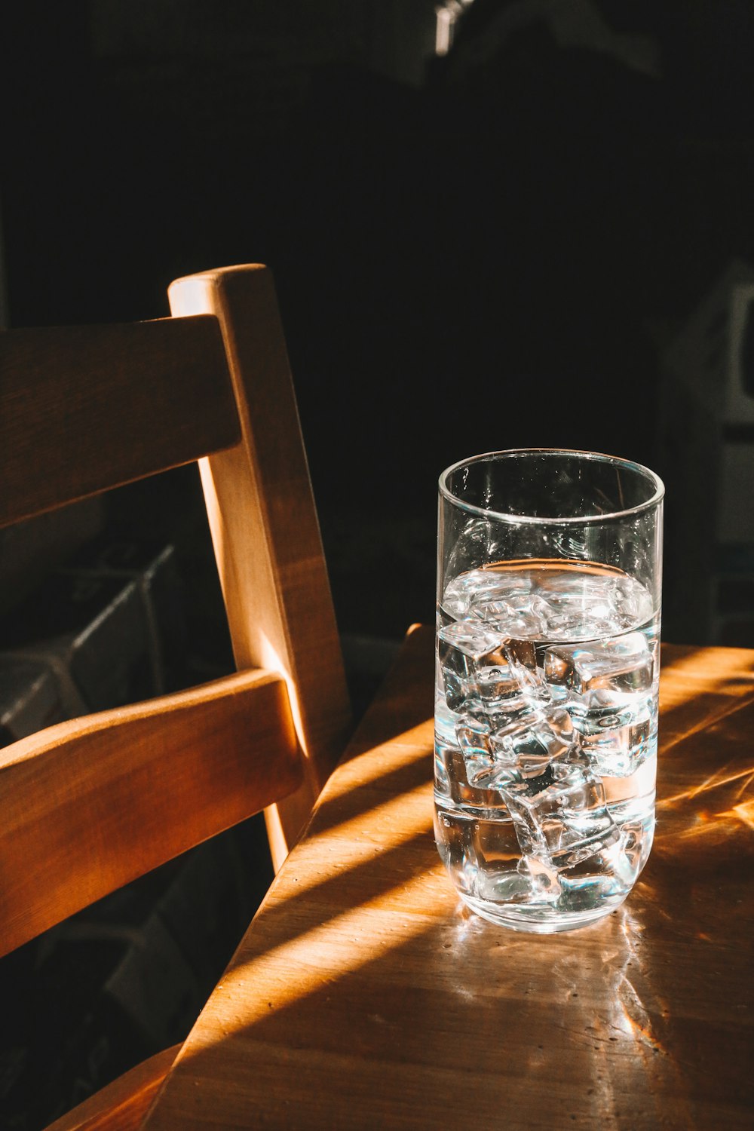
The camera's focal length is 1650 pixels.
the clear glass tumbler_width (cm):
7
bigger object the glass rim | the glass base:
glass rim
the clear glass tumbler real-world length (cm):
15
width of the chair back post (cm):
4
the chair back post depth (from camera) (cm):
65
